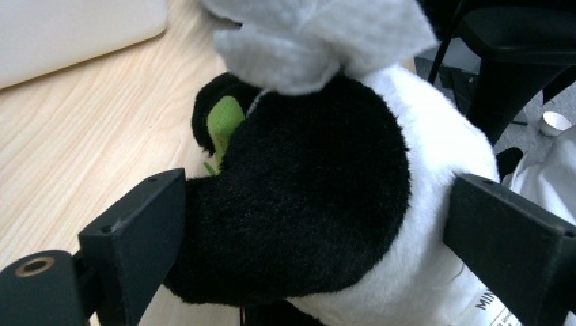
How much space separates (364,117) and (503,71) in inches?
15.60

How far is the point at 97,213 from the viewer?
217mm

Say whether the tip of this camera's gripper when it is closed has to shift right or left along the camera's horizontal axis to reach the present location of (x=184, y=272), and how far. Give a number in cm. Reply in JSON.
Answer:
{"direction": "left", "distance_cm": 4.0}

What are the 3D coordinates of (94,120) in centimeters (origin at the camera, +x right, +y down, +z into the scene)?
(-17.7, -4.0, 26.8)

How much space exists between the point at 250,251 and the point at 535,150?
1.50 m

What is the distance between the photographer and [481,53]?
1.140ft

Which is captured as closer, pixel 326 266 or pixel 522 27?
pixel 326 266

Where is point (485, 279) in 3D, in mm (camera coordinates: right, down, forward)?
(51, 30, 76)

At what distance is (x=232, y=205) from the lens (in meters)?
0.10

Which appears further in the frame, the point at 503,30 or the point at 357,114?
the point at 503,30

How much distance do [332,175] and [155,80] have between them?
273 mm

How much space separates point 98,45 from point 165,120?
11.6 cm

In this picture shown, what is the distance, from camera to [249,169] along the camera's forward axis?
0.10m

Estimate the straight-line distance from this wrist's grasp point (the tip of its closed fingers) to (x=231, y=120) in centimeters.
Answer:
4.1

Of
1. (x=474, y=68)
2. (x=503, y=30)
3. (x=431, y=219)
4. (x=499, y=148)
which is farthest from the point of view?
(x=474, y=68)

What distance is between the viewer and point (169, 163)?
0.812 feet

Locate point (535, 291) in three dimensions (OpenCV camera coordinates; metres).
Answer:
(0.052, 0.027, 0.062)

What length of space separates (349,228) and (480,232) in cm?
3.5

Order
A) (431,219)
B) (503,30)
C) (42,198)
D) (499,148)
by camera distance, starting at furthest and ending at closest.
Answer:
1. (499,148)
2. (503,30)
3. (42,198)
4. (431,219)

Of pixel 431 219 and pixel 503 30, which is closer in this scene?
pixel 431 219

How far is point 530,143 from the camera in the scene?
1212mm

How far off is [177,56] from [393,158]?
0.30 meters

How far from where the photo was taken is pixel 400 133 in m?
0.10

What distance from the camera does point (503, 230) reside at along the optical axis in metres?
0.07

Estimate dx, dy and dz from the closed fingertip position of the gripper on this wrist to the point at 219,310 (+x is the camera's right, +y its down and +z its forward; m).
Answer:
(-0.054, 0.087, 0.074)

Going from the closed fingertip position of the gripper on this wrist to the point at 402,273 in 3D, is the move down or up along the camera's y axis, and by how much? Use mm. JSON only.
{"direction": "down", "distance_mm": 30}

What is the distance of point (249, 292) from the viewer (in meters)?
0.10
